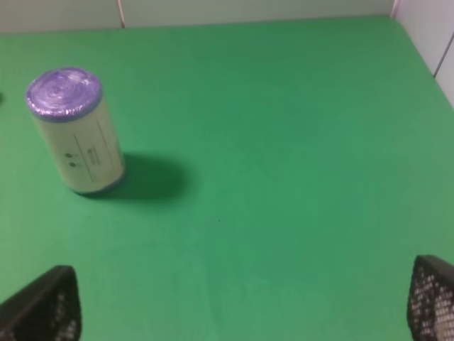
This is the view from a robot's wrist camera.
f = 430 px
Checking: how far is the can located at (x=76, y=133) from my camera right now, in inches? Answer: Around 14.7 in
